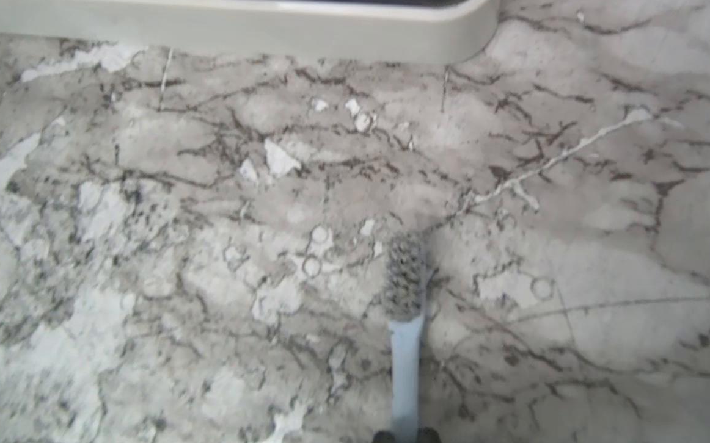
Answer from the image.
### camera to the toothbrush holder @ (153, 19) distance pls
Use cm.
12.7

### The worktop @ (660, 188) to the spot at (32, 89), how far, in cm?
19.0

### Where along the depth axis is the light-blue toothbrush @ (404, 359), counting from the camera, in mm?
100

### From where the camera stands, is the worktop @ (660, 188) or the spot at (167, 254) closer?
worktop @ (660, 188)

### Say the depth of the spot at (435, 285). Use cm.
10.3

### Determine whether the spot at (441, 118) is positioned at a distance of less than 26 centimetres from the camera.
Yes.

